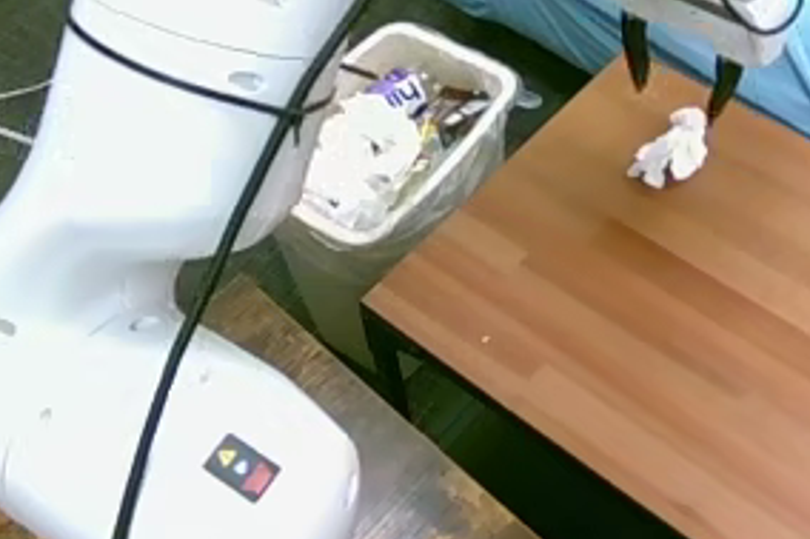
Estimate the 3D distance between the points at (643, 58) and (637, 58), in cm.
0.7
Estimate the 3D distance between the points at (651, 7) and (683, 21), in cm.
3.6
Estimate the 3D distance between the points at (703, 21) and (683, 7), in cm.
2.3
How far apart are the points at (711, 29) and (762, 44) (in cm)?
5.6
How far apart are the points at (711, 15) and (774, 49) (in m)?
0.063
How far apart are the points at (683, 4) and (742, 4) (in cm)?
7.6
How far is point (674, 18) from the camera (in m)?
1.031
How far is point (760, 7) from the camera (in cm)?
94.7
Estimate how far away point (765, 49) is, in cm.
97.1
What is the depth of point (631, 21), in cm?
108.5
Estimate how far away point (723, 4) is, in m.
0.982
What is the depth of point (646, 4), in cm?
104.7
